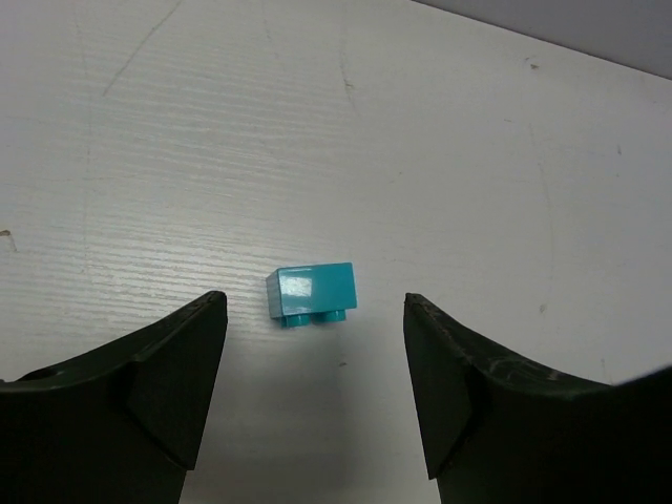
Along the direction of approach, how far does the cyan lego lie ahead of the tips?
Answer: 0.012 m
